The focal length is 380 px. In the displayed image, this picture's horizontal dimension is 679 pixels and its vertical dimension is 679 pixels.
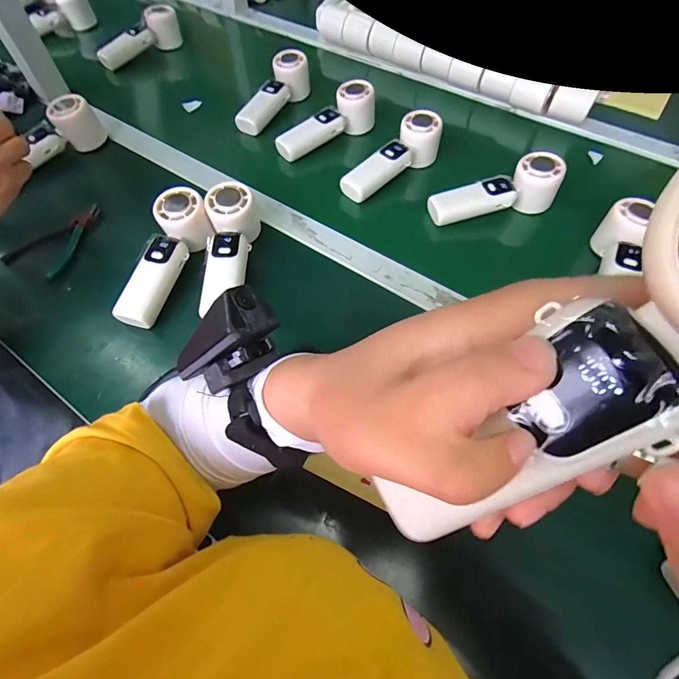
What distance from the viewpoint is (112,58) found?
0.68m

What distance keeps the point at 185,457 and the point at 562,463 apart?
0.23 m

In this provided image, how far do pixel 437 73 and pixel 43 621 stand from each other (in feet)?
2.65

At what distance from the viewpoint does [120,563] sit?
0.585ft

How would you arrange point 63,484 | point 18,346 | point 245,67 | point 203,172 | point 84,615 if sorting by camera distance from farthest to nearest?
point 245,67
point 203,172
point 18,346
point 63,484
point 84,615

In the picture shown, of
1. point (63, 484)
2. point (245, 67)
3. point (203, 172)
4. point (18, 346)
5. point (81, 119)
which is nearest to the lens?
point (63, 484)

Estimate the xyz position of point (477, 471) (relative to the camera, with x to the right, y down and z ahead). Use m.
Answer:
(0.036, 0.034, 0.099)

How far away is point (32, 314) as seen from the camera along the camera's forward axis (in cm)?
43.3

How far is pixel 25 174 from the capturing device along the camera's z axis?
41.4 cm

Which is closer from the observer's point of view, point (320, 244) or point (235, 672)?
point (235, 672)

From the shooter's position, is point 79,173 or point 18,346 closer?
point 18,346

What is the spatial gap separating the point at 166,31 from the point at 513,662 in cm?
106.6

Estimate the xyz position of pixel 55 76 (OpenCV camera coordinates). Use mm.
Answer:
(-447, -414, 604)

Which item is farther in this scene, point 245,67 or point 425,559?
point 245,67

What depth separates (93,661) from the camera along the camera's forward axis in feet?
0.46

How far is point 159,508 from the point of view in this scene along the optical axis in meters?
0.23

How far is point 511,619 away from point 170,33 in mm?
1041

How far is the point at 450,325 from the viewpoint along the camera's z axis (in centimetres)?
12.9

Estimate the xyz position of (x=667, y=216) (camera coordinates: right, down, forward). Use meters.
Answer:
(0.071, -0.027, 0.083)

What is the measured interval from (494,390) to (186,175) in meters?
0.75

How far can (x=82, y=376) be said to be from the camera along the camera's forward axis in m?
0.39

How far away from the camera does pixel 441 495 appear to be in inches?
3.98

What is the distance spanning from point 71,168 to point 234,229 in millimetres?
319
